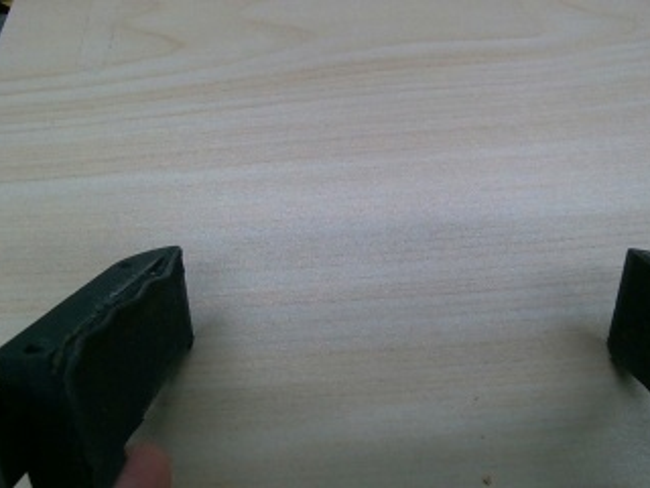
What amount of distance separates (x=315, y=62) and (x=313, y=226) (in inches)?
2.33

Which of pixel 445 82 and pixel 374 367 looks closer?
pixel 374 367

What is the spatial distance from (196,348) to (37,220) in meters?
0.058

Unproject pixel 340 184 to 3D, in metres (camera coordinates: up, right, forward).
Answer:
(0.016, 0.004, 0.118)

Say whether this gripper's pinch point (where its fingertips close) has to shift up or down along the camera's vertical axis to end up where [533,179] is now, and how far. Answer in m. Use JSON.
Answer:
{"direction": "up", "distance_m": 0.023}

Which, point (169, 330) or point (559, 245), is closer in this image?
point (169, 330)

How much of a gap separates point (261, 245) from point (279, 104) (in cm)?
4.7

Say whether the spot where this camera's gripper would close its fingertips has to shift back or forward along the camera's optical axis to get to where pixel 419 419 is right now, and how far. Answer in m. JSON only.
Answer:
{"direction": "back", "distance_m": 0.021}

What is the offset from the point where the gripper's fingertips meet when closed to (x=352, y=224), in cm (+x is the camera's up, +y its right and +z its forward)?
(1.1, -1.2, 0.1)

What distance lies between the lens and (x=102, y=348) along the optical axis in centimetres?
6.4

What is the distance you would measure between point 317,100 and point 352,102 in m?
0.010

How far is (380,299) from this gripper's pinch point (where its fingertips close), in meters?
0.012

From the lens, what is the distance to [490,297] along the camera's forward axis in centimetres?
10.1

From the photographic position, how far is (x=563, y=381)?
3.59 inches

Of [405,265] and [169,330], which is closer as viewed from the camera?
[169,330]

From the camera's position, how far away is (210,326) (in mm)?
104

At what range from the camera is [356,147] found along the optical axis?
4.84 inches

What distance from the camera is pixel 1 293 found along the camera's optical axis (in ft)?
0.371

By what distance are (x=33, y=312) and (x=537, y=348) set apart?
11.8 cm

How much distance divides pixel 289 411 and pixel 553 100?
11.2 cm

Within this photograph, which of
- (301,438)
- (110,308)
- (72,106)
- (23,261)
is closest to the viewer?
(110,308)

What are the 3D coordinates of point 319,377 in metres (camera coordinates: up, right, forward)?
(-0.029, -0.001, 0.097)

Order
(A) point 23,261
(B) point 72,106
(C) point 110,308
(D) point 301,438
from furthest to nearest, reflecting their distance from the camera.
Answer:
(B) point 72,106, (A) point 23,261, (D) point 301,438, (C) point 110,308

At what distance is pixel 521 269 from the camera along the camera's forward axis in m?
0.103

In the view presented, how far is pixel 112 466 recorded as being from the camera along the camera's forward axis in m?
0.066

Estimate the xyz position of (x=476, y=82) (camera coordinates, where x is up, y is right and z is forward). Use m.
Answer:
(0.049, 0.046, 0.130)

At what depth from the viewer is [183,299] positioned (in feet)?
0.284
